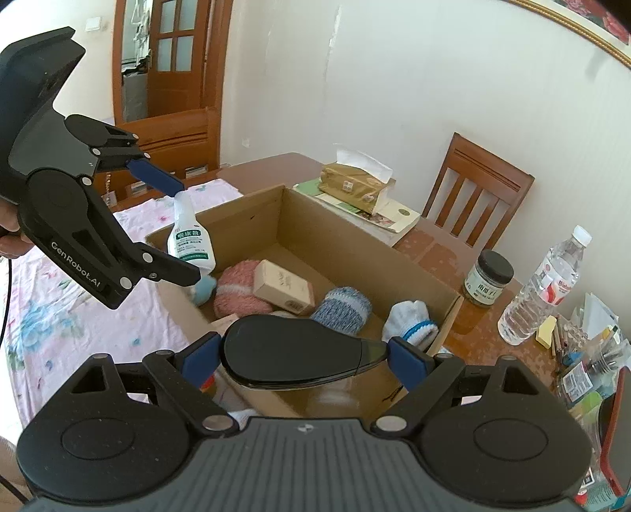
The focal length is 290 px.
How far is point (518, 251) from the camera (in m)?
1.011
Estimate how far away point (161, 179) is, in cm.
21.7
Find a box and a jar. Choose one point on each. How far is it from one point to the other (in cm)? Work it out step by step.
Box: pixel (351, 185), depth ≈ 54.1 cm
Jar: pixel (491, 272), depth ≈ 40.0 cm
Gap in the image plane ≈ 26.6 cm
Depth gap = 54.1 − 40.0 = 14.1 cm
Total distance = √(gap in the image plane² + depth gap²) = √(26.6² + 14.1²) = 30.1 cm
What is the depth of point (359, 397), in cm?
29.9
